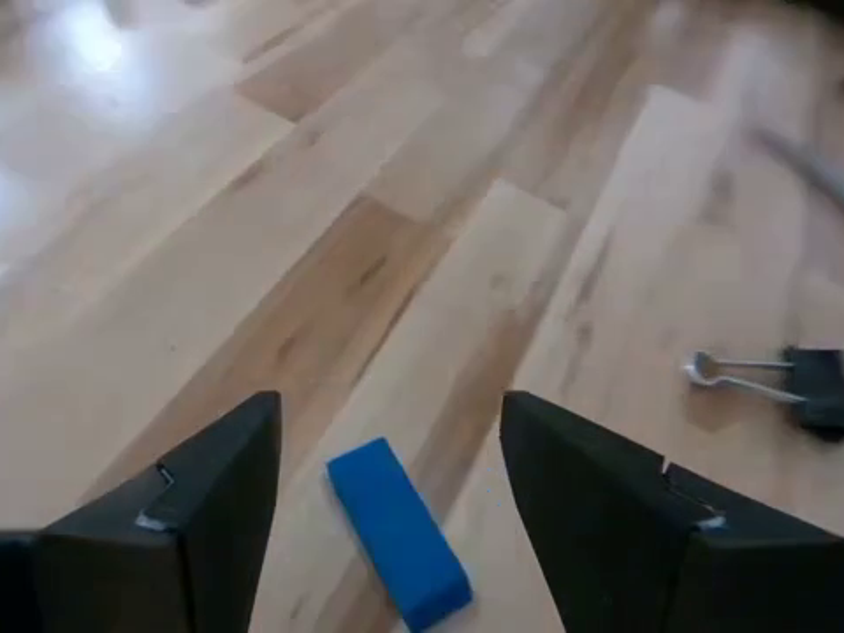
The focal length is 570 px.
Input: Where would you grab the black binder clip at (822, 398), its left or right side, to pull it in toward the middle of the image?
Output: Left
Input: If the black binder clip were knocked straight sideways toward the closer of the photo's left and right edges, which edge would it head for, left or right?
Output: Right
